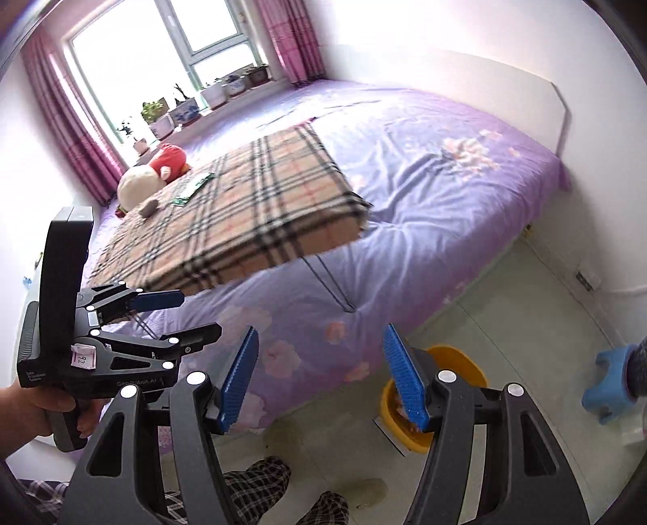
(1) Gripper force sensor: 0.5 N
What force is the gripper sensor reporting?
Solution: The gripper sensor is reporting 0.5 N.
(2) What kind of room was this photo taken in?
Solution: It was taken in a bedroom.
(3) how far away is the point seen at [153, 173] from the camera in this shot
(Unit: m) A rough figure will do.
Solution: 1.08 metres.
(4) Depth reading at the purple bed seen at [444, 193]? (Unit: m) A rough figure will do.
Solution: 0.58 metres.
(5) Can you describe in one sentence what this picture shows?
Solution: A black gripper with blue-padded fingers is held in front of a bed with floral purple bedding, with a checked folding table on top and potted plants along the windowsill.
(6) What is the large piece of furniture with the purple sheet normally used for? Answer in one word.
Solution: Sleeping
